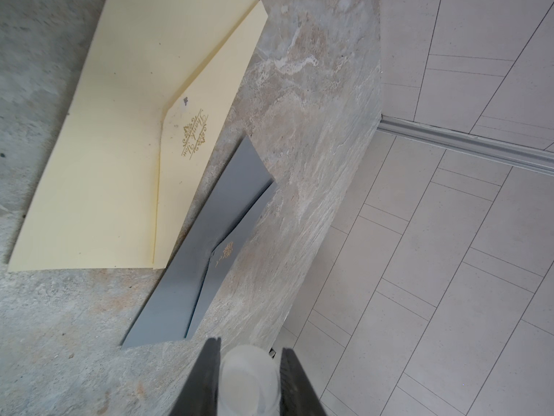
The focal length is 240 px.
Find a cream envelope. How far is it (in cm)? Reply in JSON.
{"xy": [178, 32], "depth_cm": 15.1}
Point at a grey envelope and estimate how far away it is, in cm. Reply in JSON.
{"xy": [163, 321], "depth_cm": 25.4}
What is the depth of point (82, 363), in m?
0.197
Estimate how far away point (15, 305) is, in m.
0.141
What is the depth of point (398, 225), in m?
0.670
